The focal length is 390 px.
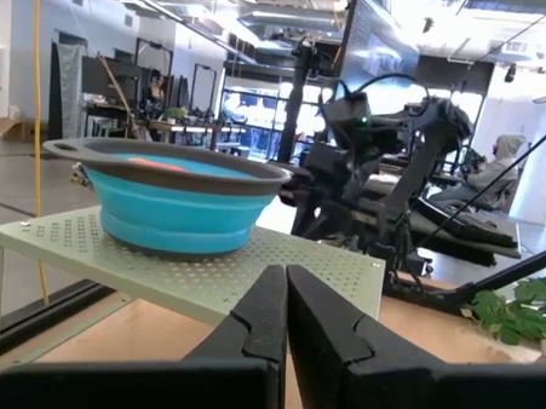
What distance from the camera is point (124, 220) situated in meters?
0.306

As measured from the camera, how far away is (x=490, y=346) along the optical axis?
0.624 meters

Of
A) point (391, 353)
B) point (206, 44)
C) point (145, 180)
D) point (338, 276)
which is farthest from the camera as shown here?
point (206, 44)

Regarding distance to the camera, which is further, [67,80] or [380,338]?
[67,80]

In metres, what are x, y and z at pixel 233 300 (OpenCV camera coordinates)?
(-0.028, 0.067, 0.272)

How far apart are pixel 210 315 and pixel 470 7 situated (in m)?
4.533

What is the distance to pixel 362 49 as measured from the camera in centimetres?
123.8

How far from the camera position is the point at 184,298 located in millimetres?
262

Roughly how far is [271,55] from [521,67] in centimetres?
290.3

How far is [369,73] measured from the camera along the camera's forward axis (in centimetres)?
133.3

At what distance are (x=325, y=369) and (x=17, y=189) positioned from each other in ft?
14.945

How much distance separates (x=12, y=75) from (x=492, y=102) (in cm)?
626.8

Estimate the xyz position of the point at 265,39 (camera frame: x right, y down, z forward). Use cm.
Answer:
(-10.3, -212.3, 505.7)

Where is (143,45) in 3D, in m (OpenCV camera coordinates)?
(-1.727, -2.116, 5.110)

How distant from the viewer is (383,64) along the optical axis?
55.27 inches

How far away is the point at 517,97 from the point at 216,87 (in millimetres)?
3574

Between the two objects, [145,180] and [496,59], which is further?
[496,59]

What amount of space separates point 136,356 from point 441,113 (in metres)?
0.651

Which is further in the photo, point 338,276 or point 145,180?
point 338,276

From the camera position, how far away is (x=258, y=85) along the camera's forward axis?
500.8 centimetres

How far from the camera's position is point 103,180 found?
0.290 m

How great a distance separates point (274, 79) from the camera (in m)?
4.986

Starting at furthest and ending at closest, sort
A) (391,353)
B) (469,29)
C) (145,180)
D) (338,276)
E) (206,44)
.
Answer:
1. (206,44)
2. (469,29)
3. (338,276)
4. (145,180)
5. (391,353)
